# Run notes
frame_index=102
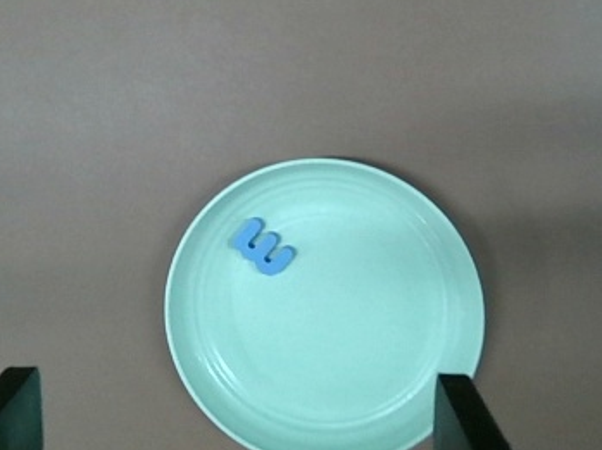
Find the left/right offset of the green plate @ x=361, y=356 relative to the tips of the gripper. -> Best guess: 6.2 cm right.
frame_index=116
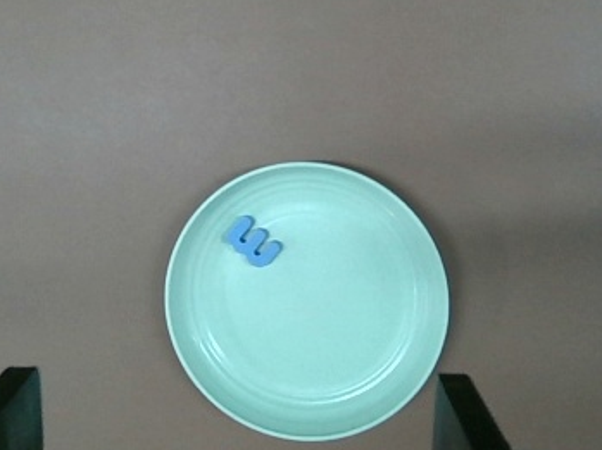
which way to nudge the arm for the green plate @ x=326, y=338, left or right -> My answer: right.
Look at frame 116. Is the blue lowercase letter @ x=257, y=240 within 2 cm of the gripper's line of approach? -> Nope.
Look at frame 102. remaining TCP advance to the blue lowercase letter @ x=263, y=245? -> Close to 27.3 cm.
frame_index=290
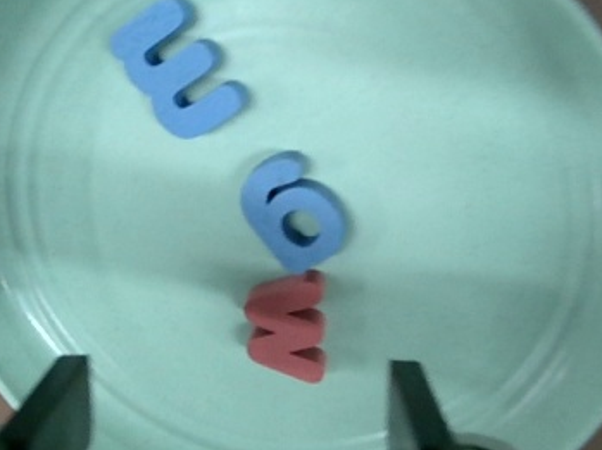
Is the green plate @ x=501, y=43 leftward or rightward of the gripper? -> Right.
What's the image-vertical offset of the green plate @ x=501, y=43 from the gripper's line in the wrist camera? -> The green plate @ x=501, y=43 is 8.9 cm up.
